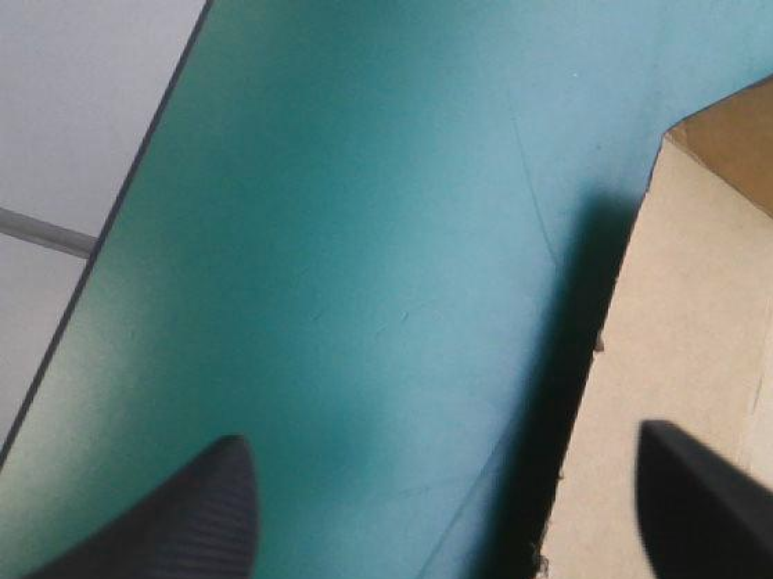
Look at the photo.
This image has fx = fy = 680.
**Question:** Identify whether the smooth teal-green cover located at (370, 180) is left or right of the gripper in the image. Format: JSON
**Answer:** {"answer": "left"}

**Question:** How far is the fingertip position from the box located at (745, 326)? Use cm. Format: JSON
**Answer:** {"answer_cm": 24.0}

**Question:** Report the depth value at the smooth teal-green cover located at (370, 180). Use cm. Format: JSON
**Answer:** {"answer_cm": 28.5}

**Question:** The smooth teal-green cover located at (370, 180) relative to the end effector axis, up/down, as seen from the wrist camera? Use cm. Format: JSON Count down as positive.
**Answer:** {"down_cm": -1.7}

